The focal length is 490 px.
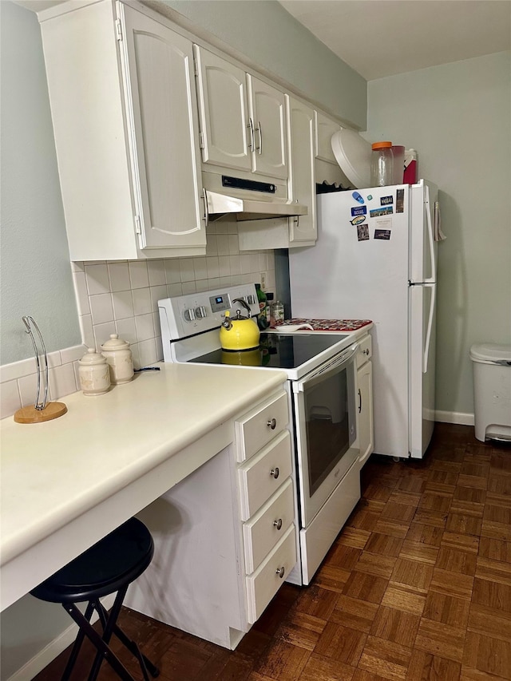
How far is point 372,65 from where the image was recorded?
10.1ft

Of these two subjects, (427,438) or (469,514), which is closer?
(469,514)

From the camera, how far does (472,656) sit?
1541mm

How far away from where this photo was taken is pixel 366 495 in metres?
2.56

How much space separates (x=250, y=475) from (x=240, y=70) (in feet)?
5.22

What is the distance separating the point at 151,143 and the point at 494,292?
101 inches

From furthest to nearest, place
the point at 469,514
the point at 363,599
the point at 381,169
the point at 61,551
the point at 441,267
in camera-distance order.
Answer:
the point at 441,267 → the point at 381,169 → the point at 469,514 → the point at 363,599 → the point at 61,551

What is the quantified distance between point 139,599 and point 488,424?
2.30 metres

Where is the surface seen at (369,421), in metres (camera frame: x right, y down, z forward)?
(0.63, 0.44, 2.69)

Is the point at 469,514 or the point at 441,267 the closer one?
the point at 469,514

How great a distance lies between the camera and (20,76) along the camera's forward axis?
146 centimetres

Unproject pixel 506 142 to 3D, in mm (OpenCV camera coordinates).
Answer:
(1563, -1232, 3033)

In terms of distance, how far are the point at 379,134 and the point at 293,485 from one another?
2618 millimetres

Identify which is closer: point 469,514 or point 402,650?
point 402,650

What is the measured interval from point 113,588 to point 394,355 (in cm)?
197

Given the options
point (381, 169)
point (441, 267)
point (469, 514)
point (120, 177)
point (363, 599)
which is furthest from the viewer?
point (441, 267)

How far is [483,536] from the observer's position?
7.07 feet

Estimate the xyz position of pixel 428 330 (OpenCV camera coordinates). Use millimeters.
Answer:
(952, -53, 2684)

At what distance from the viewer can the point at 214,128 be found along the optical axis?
1825 millimetres

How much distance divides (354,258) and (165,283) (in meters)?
1.16

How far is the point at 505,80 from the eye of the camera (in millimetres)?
2984

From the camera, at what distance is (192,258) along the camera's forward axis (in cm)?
223

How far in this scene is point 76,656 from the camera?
138 centimetres
